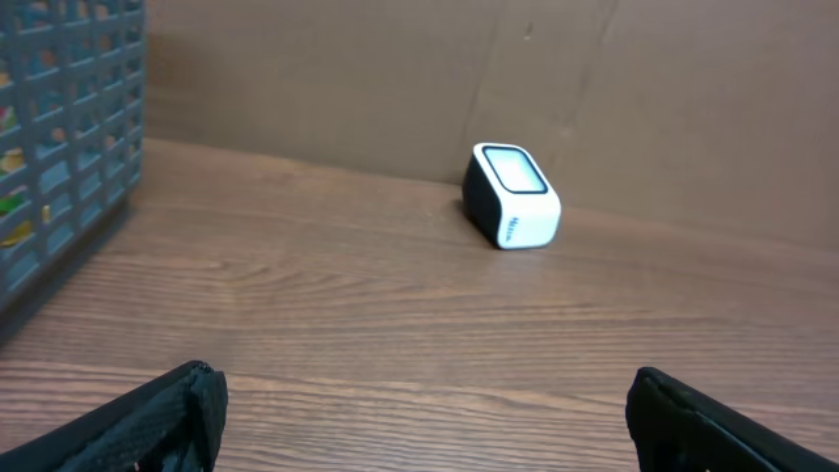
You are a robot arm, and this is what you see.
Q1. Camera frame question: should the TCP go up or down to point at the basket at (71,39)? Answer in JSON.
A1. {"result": "up"}

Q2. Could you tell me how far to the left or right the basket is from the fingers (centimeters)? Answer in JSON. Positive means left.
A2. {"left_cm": 20.4}

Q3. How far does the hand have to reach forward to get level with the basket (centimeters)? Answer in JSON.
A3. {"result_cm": 20.2}

